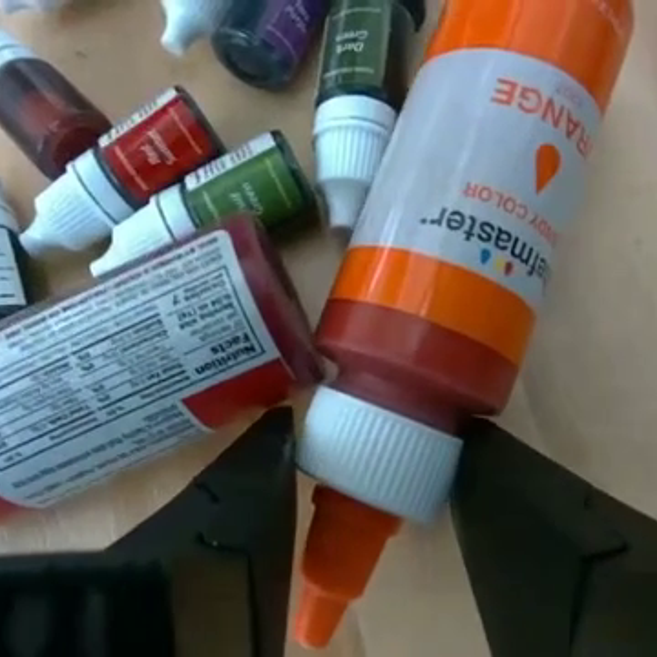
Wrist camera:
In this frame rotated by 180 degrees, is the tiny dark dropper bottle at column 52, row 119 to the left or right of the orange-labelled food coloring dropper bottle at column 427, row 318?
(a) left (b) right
b

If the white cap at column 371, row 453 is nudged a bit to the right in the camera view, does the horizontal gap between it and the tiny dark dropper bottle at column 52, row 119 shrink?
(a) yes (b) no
b

